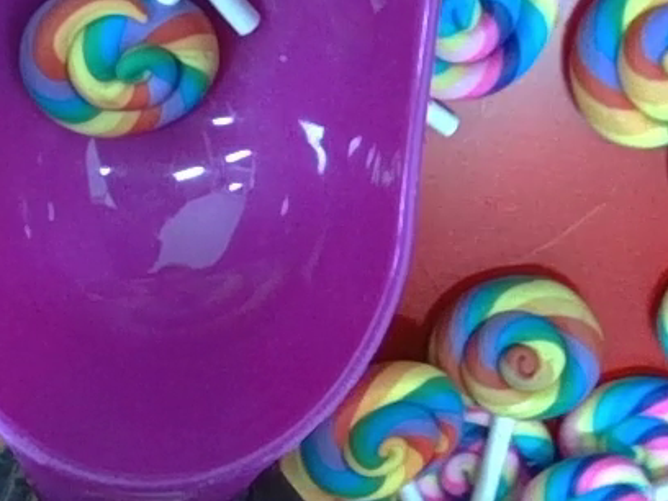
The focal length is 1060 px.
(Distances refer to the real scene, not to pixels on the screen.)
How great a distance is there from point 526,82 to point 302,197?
0.064 metres

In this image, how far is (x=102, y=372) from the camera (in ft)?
0.361

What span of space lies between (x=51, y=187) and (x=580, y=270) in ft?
0.327

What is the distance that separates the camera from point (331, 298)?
0.374 ft

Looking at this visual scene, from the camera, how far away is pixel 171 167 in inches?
4.60

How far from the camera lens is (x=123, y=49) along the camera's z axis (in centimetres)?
11.3

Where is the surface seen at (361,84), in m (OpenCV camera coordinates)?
(0.002, -0.017, 0.115)

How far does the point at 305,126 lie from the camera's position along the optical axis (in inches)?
4.60

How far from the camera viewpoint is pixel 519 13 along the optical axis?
161 mm

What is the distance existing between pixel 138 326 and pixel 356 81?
0.035 meters

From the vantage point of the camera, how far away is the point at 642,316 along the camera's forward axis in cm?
18.8

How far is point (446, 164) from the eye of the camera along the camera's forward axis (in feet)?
0.568

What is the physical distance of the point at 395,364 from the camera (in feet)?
0.591

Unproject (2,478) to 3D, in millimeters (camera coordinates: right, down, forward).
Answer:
(-40, 27, 120)

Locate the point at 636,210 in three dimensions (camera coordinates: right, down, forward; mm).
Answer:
(46, -6, 180)

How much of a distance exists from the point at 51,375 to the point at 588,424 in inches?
4.42
